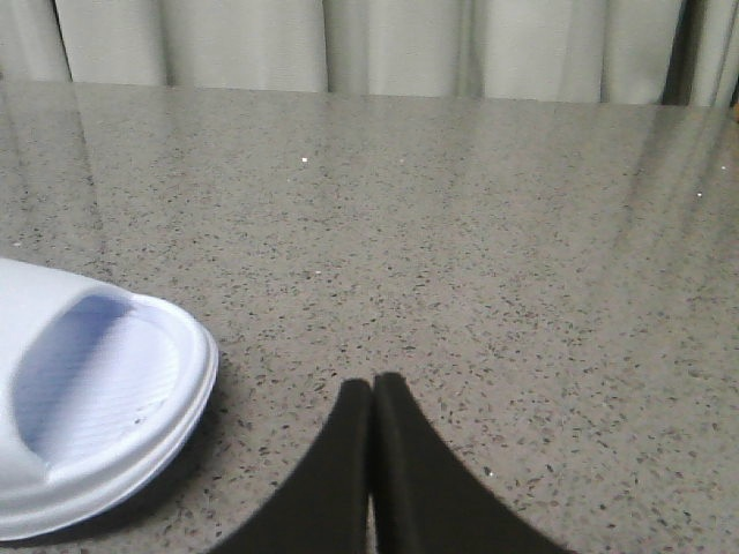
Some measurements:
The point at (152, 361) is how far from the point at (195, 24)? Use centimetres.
It's about 48 centimetres.
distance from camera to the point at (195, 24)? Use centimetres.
About 57 centimetres from the camera.
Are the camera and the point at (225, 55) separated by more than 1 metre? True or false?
False
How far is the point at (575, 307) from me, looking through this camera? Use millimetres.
Roughly 265 millimetres.
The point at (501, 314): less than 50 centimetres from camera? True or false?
True
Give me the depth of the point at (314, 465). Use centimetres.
It's roughly 8 centimetres from the lens.
